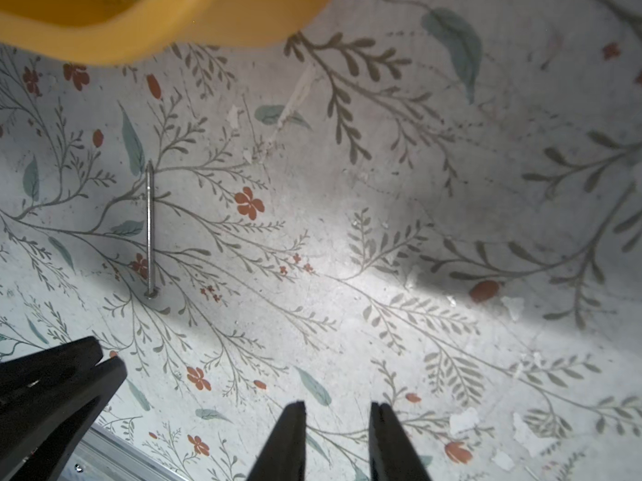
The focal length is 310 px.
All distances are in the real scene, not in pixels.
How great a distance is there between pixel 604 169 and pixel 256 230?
12.8 cm

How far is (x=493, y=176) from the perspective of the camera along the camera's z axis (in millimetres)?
98

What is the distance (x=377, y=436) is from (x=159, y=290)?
0.15m

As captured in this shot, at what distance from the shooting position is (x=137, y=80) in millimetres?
143

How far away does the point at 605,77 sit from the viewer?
79 millimetres

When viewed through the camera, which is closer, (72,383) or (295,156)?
(295,156)

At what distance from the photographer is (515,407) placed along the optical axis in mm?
121

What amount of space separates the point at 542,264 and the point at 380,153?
2.60 inches

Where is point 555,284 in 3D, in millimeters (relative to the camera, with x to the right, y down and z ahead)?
(81, 14, 100)

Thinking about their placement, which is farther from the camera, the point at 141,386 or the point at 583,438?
the point at 141,386

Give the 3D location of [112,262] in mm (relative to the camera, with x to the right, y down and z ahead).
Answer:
(-125, 13, 196)

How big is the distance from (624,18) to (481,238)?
0.211ft

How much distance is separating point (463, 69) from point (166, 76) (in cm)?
11.8

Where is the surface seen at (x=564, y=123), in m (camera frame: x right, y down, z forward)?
(0.072, -0.032, 0.086)

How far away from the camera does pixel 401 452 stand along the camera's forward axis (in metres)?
0.07

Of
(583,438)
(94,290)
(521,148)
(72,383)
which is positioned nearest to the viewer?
(521,148)

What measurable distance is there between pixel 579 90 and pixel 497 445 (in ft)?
0.43

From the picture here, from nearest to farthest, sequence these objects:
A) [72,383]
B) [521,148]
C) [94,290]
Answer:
[521,148] → [72,383] → [94,290]

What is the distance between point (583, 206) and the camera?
0.09 metres

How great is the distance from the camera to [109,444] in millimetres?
290

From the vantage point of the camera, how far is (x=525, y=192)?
0.10 meters

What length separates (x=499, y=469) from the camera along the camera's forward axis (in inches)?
5.26

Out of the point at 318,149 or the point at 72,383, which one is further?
the point at 72,383
